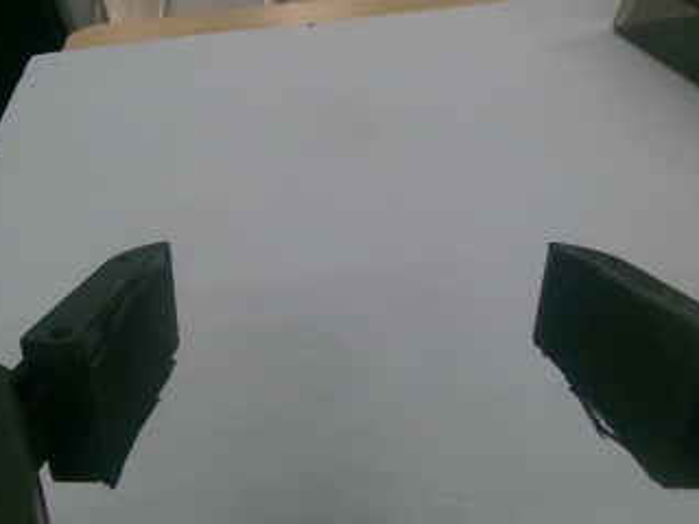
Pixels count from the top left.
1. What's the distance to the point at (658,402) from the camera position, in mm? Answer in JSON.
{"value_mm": 75}
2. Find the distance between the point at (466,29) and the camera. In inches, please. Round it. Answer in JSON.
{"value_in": 14}
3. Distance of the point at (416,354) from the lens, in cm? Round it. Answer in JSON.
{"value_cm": 17}
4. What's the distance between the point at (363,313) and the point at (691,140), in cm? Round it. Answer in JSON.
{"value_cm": 21}
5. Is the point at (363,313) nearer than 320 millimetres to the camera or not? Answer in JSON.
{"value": true}
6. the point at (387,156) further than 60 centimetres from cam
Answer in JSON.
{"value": false}
